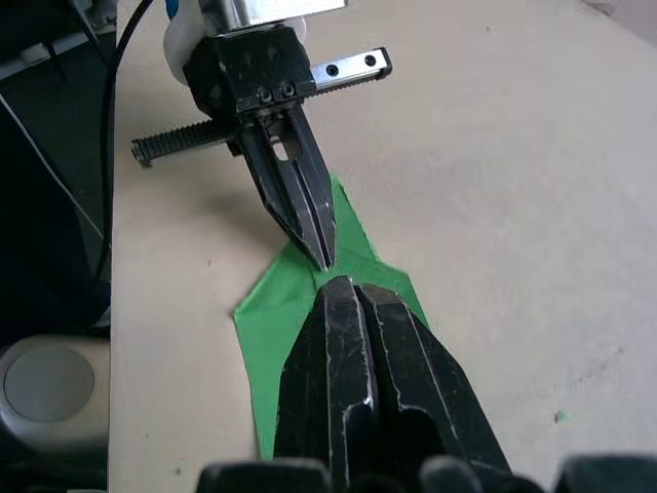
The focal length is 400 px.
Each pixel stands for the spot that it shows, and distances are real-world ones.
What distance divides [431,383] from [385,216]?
0.148 m

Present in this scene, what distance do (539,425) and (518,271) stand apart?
0.221 feet

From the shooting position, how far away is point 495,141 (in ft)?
0.766

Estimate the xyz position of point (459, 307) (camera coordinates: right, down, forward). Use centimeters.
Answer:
(5.6, 2.7, 17.4)

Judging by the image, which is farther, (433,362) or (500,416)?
(500,416)

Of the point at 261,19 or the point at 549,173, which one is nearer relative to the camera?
the point at 261,19

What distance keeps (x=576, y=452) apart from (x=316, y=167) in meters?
0.149

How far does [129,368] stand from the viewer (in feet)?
0.518

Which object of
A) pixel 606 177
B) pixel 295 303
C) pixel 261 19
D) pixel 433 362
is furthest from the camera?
pixel 606 177

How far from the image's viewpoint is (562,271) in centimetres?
18.3

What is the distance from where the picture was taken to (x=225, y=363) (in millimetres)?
158

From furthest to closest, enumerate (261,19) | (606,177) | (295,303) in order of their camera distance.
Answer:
(606,177) → (295,303) → (261,19)

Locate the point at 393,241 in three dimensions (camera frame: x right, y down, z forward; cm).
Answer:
(3.1, -0.1, 19.5)

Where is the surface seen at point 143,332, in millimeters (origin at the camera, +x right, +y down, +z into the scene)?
(-78, 37, 167)

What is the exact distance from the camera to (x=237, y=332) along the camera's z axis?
166 mm

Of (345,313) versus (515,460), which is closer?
(345,313)

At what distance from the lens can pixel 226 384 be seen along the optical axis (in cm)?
15.3

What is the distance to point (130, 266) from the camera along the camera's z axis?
18.7 centimetres

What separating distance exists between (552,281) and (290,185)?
12.6cm

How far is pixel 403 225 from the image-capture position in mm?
202

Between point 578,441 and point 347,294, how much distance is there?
120 millimetres

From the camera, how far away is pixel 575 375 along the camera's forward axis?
155 millimetres
